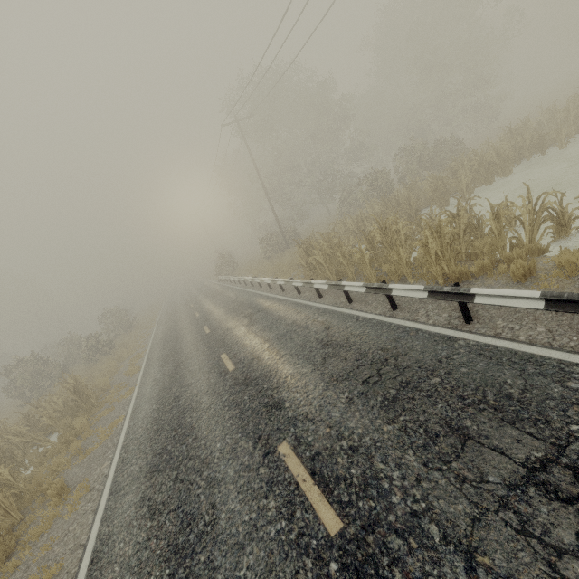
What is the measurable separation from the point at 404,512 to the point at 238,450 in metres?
3.12

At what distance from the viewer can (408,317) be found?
6816mm

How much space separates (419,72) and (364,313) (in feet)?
101

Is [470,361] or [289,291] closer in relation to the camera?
[470,361]

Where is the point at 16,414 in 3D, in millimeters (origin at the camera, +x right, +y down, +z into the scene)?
(-19227, 8832, 20406)

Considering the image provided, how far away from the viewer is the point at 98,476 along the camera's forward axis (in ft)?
24.5

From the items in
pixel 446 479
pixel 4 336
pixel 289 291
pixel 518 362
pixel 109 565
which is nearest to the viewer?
pixel 446 479

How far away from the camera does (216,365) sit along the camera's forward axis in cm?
951

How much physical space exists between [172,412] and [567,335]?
28.9 ft

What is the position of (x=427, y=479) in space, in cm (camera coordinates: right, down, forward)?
(154, 212, 322)

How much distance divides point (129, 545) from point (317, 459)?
11.1 feet

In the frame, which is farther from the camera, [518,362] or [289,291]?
[289,291]

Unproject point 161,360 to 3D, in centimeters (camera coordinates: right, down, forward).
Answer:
(-617, 342, 1395)

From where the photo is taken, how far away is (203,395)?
8.02m

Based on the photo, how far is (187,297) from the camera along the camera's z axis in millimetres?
33812

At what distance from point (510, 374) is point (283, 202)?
30.3 metres

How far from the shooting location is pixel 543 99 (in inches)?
1340

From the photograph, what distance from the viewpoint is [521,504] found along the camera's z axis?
2.65 metres

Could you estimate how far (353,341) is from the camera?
6.76 meters

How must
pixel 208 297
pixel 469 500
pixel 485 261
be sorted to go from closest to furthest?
pixel 469 500 < pixel 485 261 < pixel 208 297

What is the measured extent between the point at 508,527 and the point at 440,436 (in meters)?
1.10

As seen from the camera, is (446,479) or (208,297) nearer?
(446,479)
